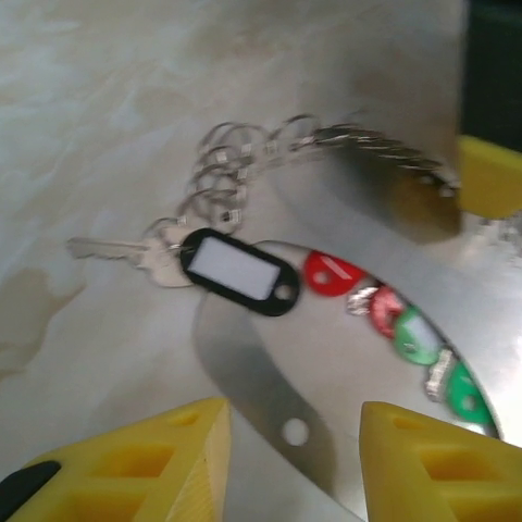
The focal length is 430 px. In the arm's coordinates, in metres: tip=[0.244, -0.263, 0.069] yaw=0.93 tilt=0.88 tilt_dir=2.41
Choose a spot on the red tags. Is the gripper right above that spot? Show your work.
Red tags: pixel (333, 273)
Spot straight below the gripper: (279, 433)
Gap right in the image ~ 0.019 m
Gap up in the image ~ 0.058 m
Image right, in the arm's axes = (cos(yaw), sin(yaw)) = (cos(0.93), sin(0.93)) = (0.598, 0.802)
Image up, in the arm's axes = (-sin(yaw), cos(yaw)) = (-0.802, 0.598)
Move = gap right * image right + gap up * image up = 0.019 * (0.598, 0.802) + 0.058 * (-0.802, 0.598) = (-0.035, 0.050) m
New position = tip + move = (0.244, -0.263) + (-0.035, 0.050) = (0.209, -0.213) m
Length of the move = sqrt((-0.035)**2 + 0.050**2) = 0.061 m
Lined up (within 0.02 m)? 0.061 >= 0.02, so no
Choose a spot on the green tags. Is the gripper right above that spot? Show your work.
Green tags: pixel (420, 338)
Spot straight below the gripper: (279, 433)
Gap right in the image ~ 0.052 m
Gap up in the image ~ 0.034 m
Image right, in the arm's axes = (cos(yaw), sin(yaw)) = (cos(0.93), sin(0.93)) = (0.598, 0.802)
Image up, in the arm's axes = (-sin(yaw), cos(yaw)) = (-0.802, 0.598)
Move = gap right * image right + gap up * image up = 0.052 * (0.598, 0.802) + 0.034 * (-0.802, 0.598) = (0.004, 0.062) m
New position = tip + move = (0.244, -0.263) + (0.004, 0.062) = (0.248, -0.201) m
Length of the move = sqrt(0.004**2 + 0.062**2) = 0.062 m
Lined up (within 0.02 m)? 0.062 >= 0.02, so no
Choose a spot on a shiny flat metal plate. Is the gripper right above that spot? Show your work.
Shiny flat metal plate: pixel (280, 404)
Spot straight below the gripper: (279, 433)
Gap right in the image ~ 0.000 m
Gap up in the image ~ 0.010 m
Image right, in the arm's axes = (cos(yaw), sin(yaw)) = (cos(0.93), sin(0.93)) = (0.598, 0.802)
Image up, in the arm's axes = (-sin(yaw), cos(yaw)) = (-0.802, 0.598)
Move = gap right * image right + gap up * image up = 0.000 * (0.598, 0.802) + 0.010 * (-0.802, 0.598) = (-0.008, 0.006) m
New position = tip + move = (0.244, -0.263) + (-0.008, 0.006) = (0.236, -0.257) m
Length of the move = sqrt((-0.008)**2 + 0.006**2) = 0.010 m
Lined up (within 0.02 m)? 0.010 < 0.02, so yes
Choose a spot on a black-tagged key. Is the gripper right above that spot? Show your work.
Black-tagged key: pixel (240, 273)
Spot straight below the gripper: (279, 433)
Gap right in the image ~ -0.016 m
Gap up in the image ~ 0.057 m
Image right, in the arm's axes = (cos(yaw), sin(yaw)) = (cos(0.93), sin(0.93)) = (0.598, 0.802)
Image up, in the arm's axes = (-sin(yaw), cos(yaw)) = (-0.802, 0.598)
Move = gap right * image right + gap up * image up = -0.016 * (0.598, 0.802) + 0.057 * (-0.802, 0.598) = (-0.055, 0.021) m
New position = tip + move = (0.244, -0.263) + (-0.055, 0.021) = (0.189, -0.242) m
Length of the move = sqrt((-0.055)**2 + 0.021**2) = 0.059 m
Lined up (within 0.02 m)? 0.059 >= 0.02, so no
